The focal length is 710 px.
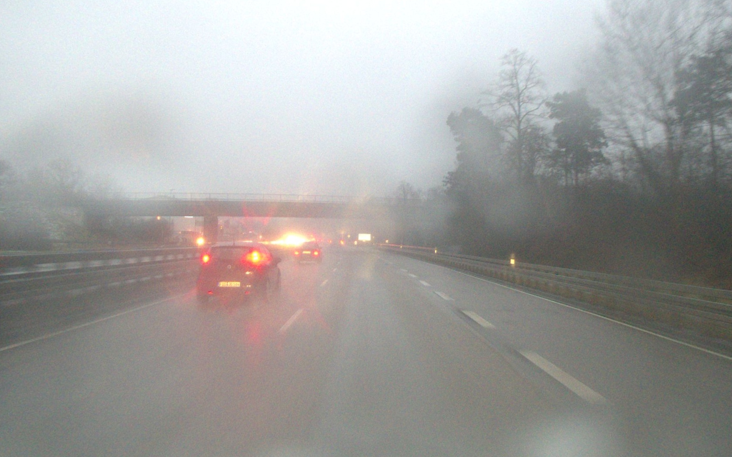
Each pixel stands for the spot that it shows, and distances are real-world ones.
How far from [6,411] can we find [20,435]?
45.4 inches

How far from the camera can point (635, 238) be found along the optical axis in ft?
113

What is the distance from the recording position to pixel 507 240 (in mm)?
30032

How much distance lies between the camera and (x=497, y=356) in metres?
9.50

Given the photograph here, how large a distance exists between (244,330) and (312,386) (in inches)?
318

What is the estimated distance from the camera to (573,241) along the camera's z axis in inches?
1627

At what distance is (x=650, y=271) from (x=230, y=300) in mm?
20766

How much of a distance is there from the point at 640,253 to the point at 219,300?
26020 mm

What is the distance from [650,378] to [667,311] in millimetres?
9957

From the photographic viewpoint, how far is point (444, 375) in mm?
8134

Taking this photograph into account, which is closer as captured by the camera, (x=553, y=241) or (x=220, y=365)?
(x=220, y=365)

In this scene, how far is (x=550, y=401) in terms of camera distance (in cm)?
682

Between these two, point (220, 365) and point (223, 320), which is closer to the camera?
point (220, 365)

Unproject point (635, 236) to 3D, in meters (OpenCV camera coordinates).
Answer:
(13.32, 0.35, 34.50)

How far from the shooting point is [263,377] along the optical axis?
7831 millimetres

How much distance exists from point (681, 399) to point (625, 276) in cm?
2687

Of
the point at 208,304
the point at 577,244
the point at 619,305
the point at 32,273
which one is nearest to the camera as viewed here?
the point at 32,273

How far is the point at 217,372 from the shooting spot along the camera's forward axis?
27.1 feet

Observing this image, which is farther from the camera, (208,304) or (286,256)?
(286,256)

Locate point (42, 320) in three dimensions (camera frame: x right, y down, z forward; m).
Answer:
(-5.66, 1.54, 12.53)

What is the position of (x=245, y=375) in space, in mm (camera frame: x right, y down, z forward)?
(-1351, 1574, 7926)

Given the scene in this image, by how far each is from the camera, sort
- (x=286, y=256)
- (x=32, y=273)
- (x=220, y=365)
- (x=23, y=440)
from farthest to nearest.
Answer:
(x=286, y=256) > (x=32, y=273) > (x=220, y=365) > (x=23, y=440)

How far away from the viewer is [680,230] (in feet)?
87.7
